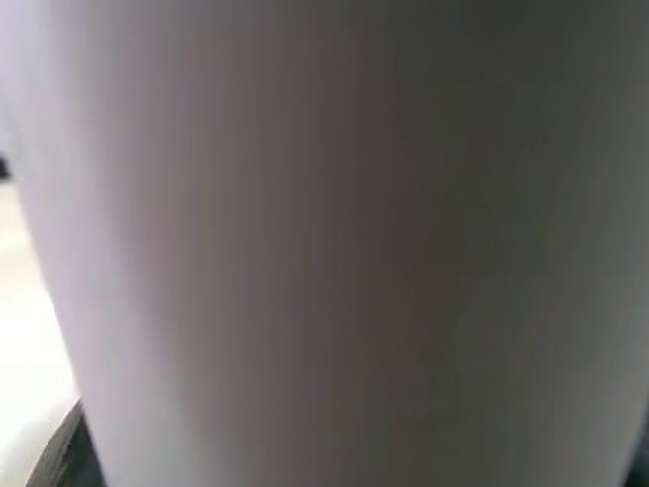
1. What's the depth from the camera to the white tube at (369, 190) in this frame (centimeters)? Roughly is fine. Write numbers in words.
four centimetres
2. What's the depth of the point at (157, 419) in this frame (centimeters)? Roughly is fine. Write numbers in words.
five centimetres
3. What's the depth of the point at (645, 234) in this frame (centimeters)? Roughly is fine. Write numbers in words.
five centimetres
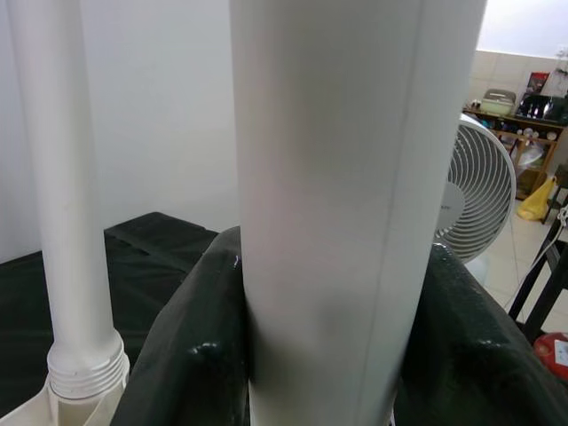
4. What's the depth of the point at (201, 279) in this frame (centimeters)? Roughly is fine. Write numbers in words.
six centimetres
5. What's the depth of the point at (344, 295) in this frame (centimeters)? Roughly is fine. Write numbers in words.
six centimetres
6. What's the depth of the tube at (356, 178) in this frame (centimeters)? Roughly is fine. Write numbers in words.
five centimetres
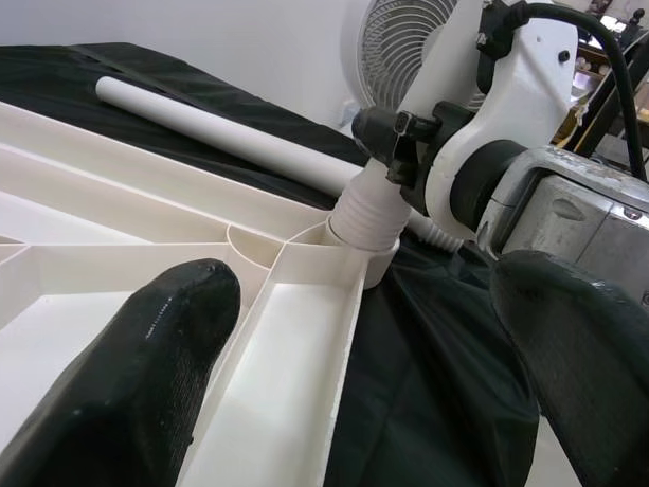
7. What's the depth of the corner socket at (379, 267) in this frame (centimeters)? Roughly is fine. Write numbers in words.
thirty centimetres
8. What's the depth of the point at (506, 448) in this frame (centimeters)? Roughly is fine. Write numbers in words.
twenty-two centimetres
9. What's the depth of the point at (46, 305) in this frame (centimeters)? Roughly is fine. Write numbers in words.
twenty-one centimetres
